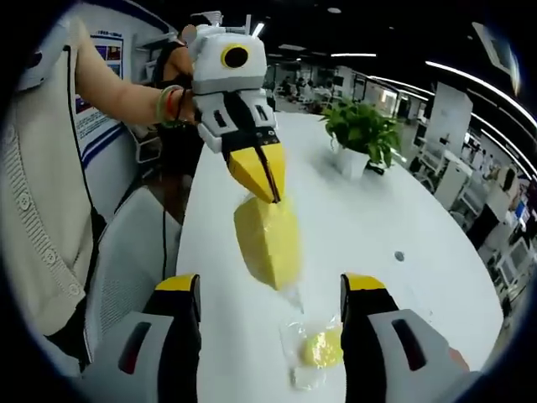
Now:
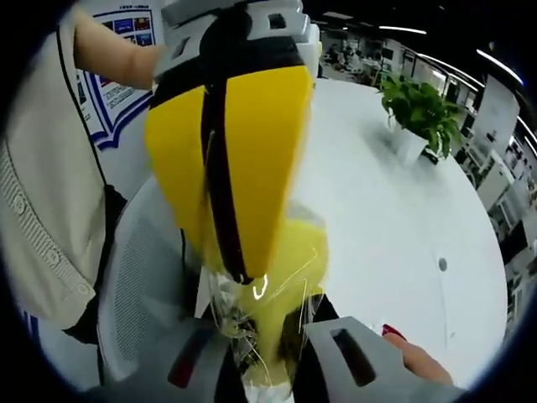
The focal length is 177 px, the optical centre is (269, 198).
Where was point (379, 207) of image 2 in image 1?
[328, 219]
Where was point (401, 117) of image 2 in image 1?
[342, 138]
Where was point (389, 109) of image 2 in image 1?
[333, 133]
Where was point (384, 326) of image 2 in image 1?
hidden
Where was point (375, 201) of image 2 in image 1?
[323, 214]
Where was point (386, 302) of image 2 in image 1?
hidden
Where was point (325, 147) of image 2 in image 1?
hidden
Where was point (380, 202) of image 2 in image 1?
[328, 215]
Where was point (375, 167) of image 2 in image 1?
[322, 187]
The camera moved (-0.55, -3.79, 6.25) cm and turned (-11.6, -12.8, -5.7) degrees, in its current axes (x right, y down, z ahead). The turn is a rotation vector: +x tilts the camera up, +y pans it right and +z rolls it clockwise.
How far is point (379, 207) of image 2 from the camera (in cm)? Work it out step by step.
Match in image 1: (328, 219)
Lens distortion: too large to triangulate
Estimated depth ≈ 40.2 cm
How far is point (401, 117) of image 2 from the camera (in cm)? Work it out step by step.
Match in image 1: (342, 138)
Lens distortion: too large to triangulate
Estimated depth ≈ 44.0 cm
